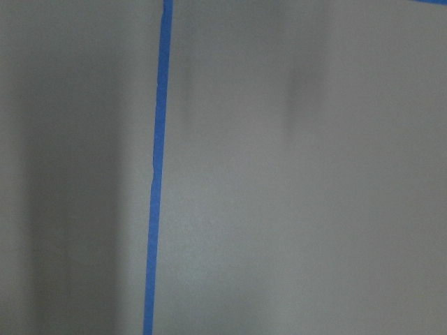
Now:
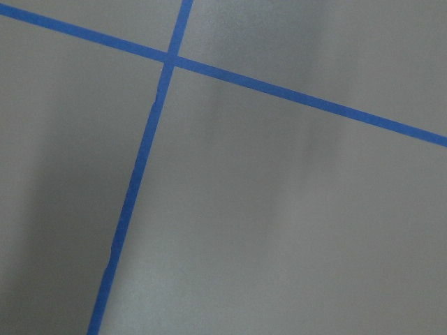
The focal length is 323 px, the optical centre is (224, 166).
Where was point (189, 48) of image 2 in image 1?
out of view
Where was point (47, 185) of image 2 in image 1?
[80, 116]
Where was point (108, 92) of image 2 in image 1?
[115, 11]
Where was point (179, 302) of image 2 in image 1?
[224, 202]
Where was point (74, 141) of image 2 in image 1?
[94, 68]
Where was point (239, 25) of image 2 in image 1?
out of view
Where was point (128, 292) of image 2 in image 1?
[176, 200]
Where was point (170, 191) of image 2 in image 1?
[196, 102]
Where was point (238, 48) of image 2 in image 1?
out of view
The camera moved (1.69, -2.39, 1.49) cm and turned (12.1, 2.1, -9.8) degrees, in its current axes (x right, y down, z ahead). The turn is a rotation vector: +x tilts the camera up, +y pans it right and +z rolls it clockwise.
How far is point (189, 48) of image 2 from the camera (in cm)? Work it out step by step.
In image 1: out of view, so can't triangulate
Depth: about 30.7 cm
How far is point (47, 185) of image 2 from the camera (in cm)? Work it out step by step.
In image 1: (80, 116)
Lens distortion: small
Without the rotation = (80, 116) rotated by (-12.1, -2.1, 9.8) degrees = (73, 159)
Disparity in x = 73 - 47 = 26 px
Pixels from centre = 73 - 224 = -151 px
Depth = (focal length * move right - pixels from centre * move ahead) / disparity = (323 * 1.69 - (-151) * 1.49) / 26 = (545.87 - (-224.99)) / 26 = 770.86 / 26 = 29.6 cm
